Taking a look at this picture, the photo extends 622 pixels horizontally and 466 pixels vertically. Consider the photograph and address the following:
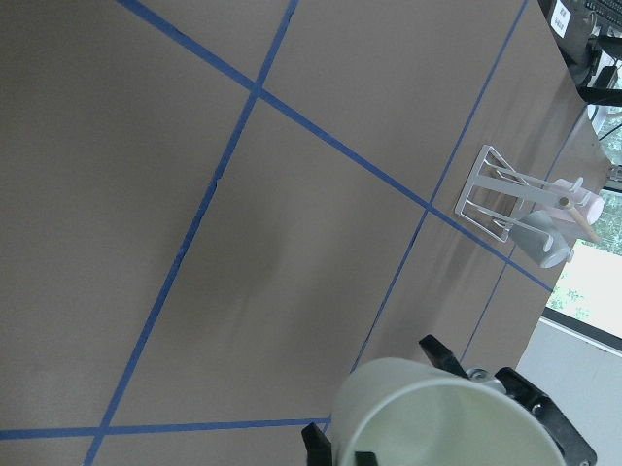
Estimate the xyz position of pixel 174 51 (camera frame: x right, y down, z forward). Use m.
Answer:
(-0.122, -0.164, 0.403)

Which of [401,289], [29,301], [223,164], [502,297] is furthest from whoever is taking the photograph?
[502,297]

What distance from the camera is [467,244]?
88.6 cm

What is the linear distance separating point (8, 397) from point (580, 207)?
0.88m

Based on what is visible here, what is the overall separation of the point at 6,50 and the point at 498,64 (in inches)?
27.46

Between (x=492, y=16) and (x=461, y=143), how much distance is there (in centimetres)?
19.6

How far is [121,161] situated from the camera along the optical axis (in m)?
0.40

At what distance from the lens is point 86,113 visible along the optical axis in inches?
14.66

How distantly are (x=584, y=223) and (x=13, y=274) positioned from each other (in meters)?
0.81

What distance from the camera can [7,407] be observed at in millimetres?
405

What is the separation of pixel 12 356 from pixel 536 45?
0.91m

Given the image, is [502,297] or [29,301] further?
[502,297]

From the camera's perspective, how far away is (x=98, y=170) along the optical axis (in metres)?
0.39

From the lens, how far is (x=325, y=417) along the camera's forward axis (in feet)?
2.46

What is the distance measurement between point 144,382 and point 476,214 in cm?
65.8

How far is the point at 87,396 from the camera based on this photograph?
454 millimetres

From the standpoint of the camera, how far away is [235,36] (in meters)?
0.43

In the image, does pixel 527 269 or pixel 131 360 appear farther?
pixel 527 269

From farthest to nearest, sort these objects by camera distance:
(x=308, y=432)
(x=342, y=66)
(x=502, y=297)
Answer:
(x=502, y=297), (x=342, y=66), (x=308, y=432)

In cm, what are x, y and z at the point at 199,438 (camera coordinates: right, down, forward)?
(-14.2, 25.8, 57.5)

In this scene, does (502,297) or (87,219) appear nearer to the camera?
(87,219)

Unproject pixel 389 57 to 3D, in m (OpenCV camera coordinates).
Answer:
(0.100, -0.229, 0.580)

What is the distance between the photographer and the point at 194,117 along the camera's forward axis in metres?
0.43
